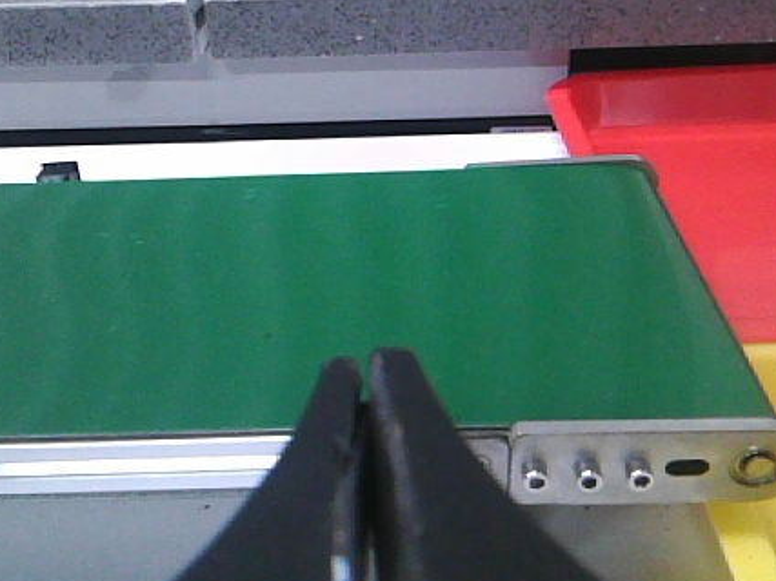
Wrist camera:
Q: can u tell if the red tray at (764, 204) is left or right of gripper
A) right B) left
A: A)
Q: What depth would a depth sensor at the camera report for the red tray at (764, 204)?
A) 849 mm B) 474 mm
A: B)
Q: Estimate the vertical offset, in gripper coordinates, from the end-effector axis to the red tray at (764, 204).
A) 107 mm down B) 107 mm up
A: A)
